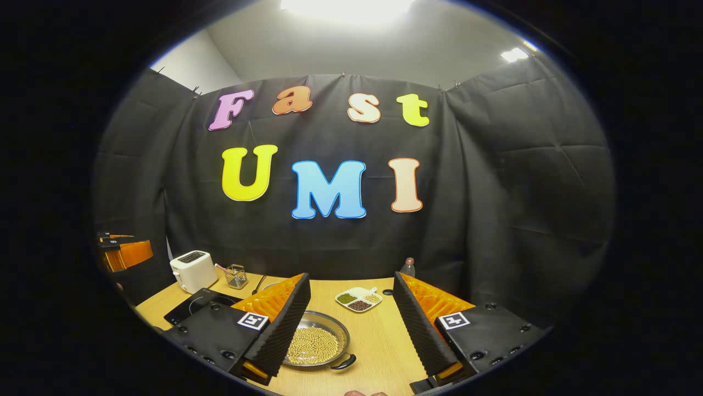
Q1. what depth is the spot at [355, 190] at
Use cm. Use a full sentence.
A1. From the viewpoint of this photo, the spot at [355, 190] is 83.5 cm away.

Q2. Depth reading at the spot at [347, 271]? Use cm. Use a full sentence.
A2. The spot at [347, 271] has a depth from the camera of 82.3 cm.

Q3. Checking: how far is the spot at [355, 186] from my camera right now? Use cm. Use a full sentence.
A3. The spot at [355, 186] has a depth from the camera of 83.6 cm.

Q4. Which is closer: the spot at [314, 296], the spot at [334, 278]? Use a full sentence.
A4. Checking the spot at [314, 296] against the spot at [334, 278], the one with less depth is the spot at [314, 296].

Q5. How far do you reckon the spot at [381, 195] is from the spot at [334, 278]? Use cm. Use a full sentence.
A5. A straight line from the spot at [381, 195] to the spot at [334, 278] would be 53.1 cm long.

